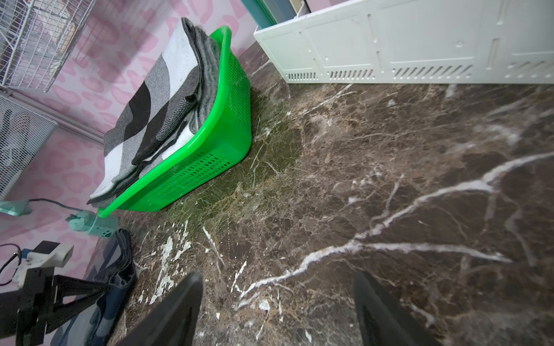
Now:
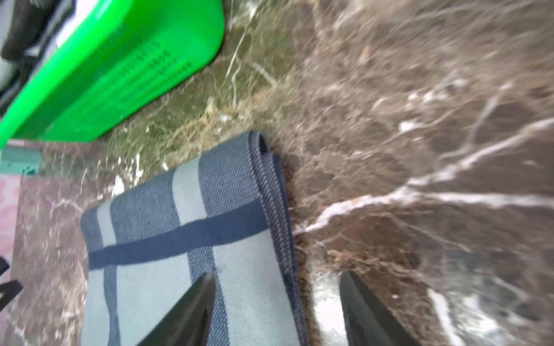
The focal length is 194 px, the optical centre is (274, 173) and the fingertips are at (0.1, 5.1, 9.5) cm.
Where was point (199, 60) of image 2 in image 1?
[234, 160]
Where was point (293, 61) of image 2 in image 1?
[289, 160]
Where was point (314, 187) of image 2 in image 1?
[299, 241]
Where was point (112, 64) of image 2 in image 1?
[185, 165]
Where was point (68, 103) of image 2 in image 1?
[155, 186]
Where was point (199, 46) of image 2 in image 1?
[235, 153]
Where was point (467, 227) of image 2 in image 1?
[392, 267]
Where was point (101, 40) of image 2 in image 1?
[186, 156]
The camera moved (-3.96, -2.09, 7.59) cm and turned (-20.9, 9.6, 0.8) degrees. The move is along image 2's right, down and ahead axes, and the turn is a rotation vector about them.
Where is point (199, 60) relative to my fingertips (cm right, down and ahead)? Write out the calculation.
Match in image 1: (234, 160)
Lens distortion: small, but non-square pixels can throw off triangulation
Depth ≈ 19.3 cm
Right of the camera ≈ -7.4 cm
Down from the camera ≈ -10.5 cm
Offset = (right, down, depth) - fingertips = (-7.4, -10.5, 19.3) - (0.1, 5.1, 9.5) = (-7.5, -15.6, 9.8) cm
If I closed now, would that point be between the fingertips? no
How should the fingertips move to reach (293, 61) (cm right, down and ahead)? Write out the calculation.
Match in image 1: (289, 160)
Lens distortion: small
Without the rotation = (289, 160) rotated by (20.9, -9.6, -0.8) degrees = (255, 83)
Shift in x = 255 - 293 = -38 px
Pixels from centre = 255 - 274 = -19 px
Depth = (focal length * move right - pixels from centre * move ahead) / shift = (194 * (-3.96) - (-19) * 7.59) / (-38) = (-768.24 - (-144.21)) / (-38) = -624.03 / (-38) = 16.4 cm
Right of the camera ≈ 1.6 cm
Down from the camera ≈ -8.8 cm
Offset = (right, down, depth) - fingertips = (1.6, -8.8, 16.4) - (0.1, 5.1, 9.5) = (1.5, -13.9, 6.9) cm
If I closed now, would that point be between the fingertips? no
